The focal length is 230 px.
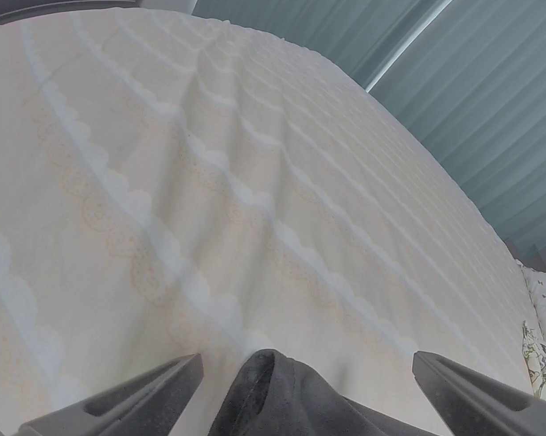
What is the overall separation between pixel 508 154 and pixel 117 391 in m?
1.733

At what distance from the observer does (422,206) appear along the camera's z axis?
14.53 inches

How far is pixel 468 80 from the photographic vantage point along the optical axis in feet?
2.956

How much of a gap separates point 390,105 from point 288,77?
3.656 ft

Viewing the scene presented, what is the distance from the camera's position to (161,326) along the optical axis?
90 millimetres

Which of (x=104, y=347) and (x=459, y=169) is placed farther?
(x=459, y=169)

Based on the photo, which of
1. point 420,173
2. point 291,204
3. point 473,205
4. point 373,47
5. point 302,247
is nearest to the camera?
point 302,247

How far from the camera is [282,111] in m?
0.293

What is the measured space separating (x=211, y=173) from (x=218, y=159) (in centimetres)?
1.8

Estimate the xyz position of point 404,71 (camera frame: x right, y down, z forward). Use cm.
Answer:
(72.1, -87.5, 107.8)

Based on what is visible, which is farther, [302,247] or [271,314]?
[302,247]

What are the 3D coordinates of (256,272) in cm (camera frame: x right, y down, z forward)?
(-1.0, 3.1, 13.2)

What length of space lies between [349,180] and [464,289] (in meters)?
0.256

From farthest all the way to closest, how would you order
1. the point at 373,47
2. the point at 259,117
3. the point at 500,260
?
1. the point at 373,47
2. the point at 500,260
3. the point at 259,117

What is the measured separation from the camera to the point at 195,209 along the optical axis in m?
0.138

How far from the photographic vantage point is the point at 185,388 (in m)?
0.072

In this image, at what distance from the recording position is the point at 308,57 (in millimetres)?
764

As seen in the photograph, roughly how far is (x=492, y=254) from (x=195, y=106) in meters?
0.912

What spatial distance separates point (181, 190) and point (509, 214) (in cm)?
183.8

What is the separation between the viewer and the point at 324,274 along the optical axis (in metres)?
0.158

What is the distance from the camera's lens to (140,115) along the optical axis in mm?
164

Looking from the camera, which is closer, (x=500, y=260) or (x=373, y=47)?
(x=500, y=260)

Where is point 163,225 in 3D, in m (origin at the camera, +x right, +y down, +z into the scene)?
(-0.060, 0.003, 0.121)
